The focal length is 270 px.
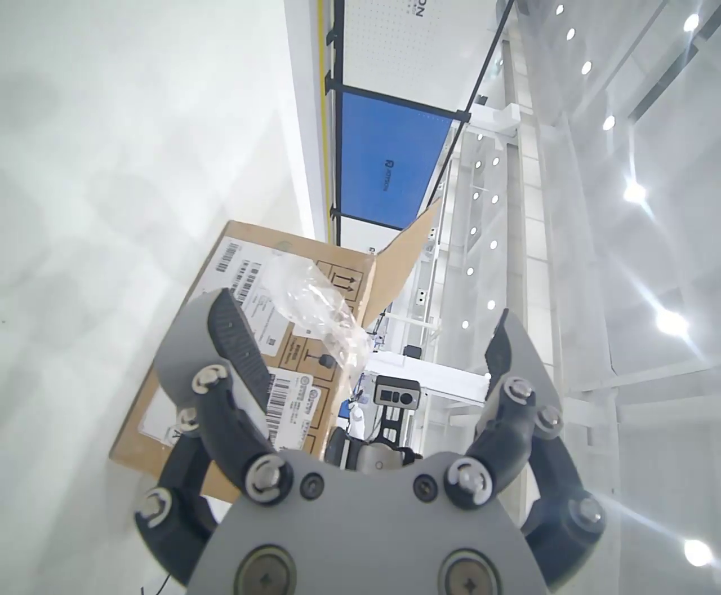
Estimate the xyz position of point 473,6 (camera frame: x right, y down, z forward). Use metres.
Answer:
(0.625, -1.733, 1.460)

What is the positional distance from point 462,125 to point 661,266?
3.35m

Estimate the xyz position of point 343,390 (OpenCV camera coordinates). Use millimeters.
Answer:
(-22, 86, 247)

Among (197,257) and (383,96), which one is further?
(383,96)

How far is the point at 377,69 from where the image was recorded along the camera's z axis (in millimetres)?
1881

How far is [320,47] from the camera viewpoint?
1736 mm

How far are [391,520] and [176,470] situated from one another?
58mm

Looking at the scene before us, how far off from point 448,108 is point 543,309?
13.080 ft

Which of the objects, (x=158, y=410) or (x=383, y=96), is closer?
(x=158, y=410)

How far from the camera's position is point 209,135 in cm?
21.7

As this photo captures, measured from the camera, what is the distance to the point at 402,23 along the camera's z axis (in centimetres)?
161.7

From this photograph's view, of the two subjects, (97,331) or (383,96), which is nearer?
(97,331)

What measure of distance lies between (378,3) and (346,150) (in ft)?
3.57

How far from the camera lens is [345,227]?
3.47 m

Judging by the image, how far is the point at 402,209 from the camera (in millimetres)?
2987

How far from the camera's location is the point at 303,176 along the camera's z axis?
45.5 centimetres

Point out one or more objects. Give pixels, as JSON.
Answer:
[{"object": "box", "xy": [253, 315]}, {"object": "film", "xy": [315, 303]}]

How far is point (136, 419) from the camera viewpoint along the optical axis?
0.669ft
